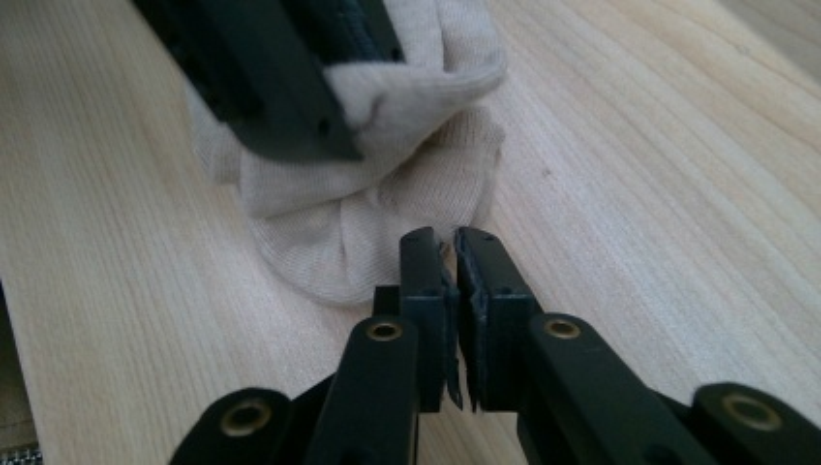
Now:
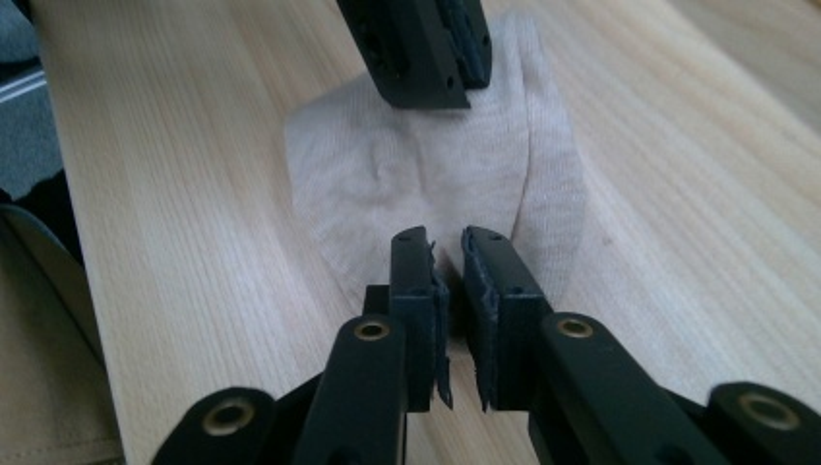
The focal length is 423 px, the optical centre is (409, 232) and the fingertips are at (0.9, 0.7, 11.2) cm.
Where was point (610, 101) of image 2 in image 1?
[551, 25]
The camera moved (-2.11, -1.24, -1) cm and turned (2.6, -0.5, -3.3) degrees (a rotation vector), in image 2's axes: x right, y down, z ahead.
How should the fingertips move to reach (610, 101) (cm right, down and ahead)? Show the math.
Same point in image 1: (551, 25)
Lens distortion: small
With the camera's turn undone = (551, 25) rotated by (-2.6, 0.5, 3.3) degrees = (563, 56)
Shift in x = 563 - 610 = -47 px
Pixels from centre = 563 - 409 = 154 px
Depth = (focal length * move right - pixels from centre * move ahead) / shift = (423 * (-2.11) - 154 * (-1)) / (-47) = (-892.53 - (-154)) / (-47) = -738.53 / (-47) = 15.7 cm
Right of the camera = (x - centre x) * depth / focal length = (610 - 409) * 15.7 / 423 = 7.5 cm
Down from the camera = (y - centre y) * depth / focal length = (101 - 232) * 15.7 / 423 = -4.9 cm
Offset = (right, down, depth) - fingertips = (7.5, -4.9, 15.7) - (0.9, 0.7, 11.2) = (6.6, -5.6, 4.5) cm
If I closed now, would that point be between the fingertips? no
